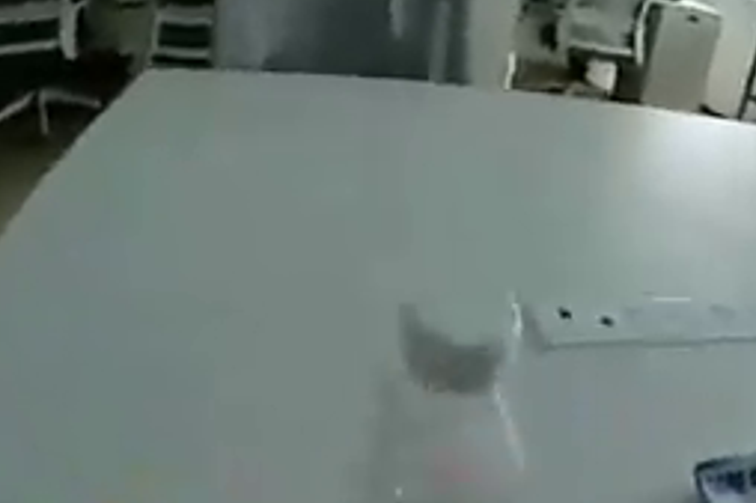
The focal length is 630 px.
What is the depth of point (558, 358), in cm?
42.8
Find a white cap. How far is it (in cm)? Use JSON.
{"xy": [456, 343], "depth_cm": 15.7}
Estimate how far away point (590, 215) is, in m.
0.628
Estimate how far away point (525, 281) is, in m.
0.507
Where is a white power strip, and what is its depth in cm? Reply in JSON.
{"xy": [662, 316], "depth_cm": 49.2}
